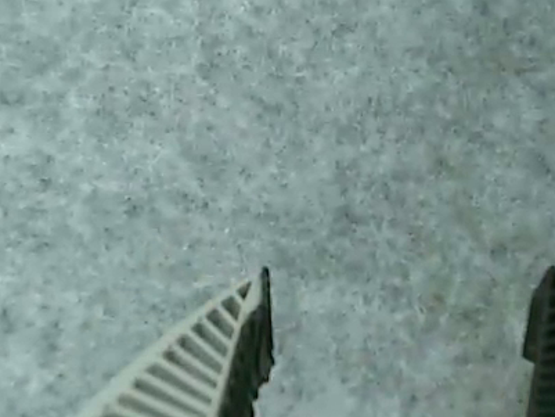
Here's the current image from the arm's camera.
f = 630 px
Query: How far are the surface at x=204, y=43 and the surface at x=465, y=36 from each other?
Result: 65 millimetres
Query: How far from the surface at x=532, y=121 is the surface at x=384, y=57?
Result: 42 millimetres
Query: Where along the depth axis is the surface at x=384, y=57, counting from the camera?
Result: 155 millimetres
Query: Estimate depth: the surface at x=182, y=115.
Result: 154 millimetres
